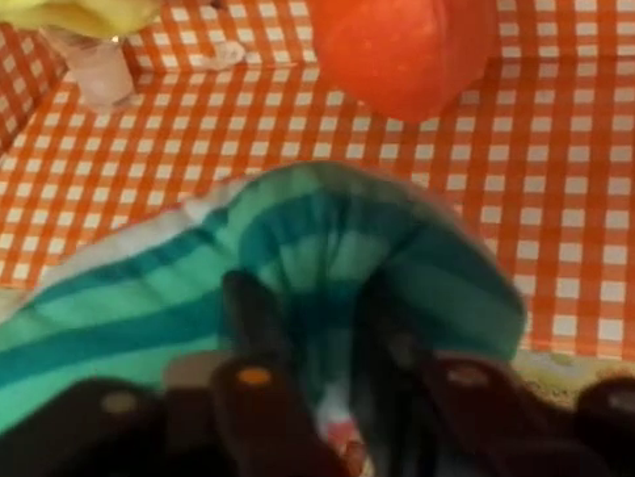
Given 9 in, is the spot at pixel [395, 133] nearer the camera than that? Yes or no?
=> No.
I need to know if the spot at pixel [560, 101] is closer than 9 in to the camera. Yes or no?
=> No.
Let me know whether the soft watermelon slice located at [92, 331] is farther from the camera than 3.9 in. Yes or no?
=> Yes.
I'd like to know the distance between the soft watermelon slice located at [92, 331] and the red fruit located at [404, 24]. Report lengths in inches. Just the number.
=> 5.4
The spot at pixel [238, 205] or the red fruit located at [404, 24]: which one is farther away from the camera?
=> red fruit located at [404, 24]
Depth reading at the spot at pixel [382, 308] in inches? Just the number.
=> 6.2
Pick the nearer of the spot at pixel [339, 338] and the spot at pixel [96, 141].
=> spot at pixel [339, 338]
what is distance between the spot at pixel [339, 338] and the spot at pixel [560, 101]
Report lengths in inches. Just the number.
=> 6.5
